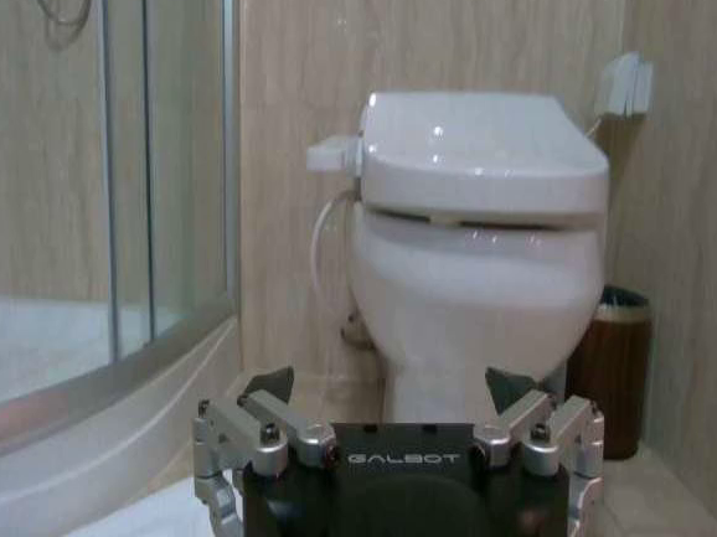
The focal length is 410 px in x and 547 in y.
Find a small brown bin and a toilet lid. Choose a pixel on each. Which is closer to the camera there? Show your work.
Small brown bin: pixel (607, 368), depth ~ 91.3 cm
Toilet lid: pixel (478, 158), depth ~ 51.4 cm
Depths: 51.4 < 91.3
Answer: toilet lid
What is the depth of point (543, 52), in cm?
115.9
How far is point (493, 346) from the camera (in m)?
0.512
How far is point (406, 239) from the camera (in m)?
0.542
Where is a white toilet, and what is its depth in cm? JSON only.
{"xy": [478, 227], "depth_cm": 48.6}
